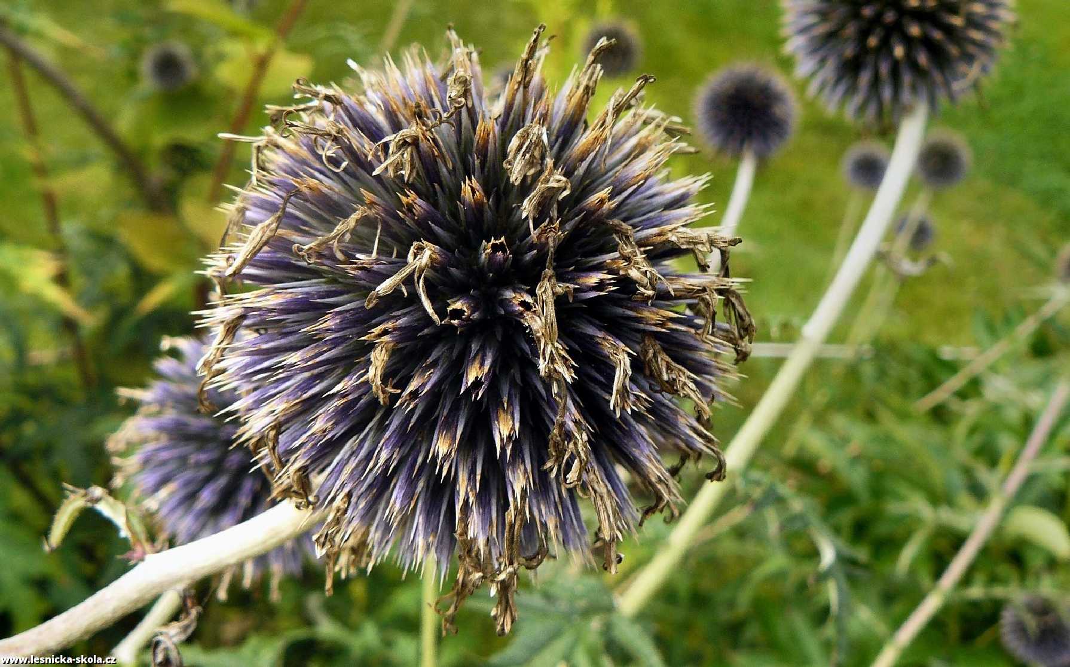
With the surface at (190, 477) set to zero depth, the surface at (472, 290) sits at -2 centimetres.
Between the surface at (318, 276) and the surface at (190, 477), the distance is 3 centimetres.
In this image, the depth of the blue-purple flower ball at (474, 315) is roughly 7 centimetres.
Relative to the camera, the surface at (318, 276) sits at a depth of 7 centimetres.
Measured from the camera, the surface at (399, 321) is 6 centimetres away.
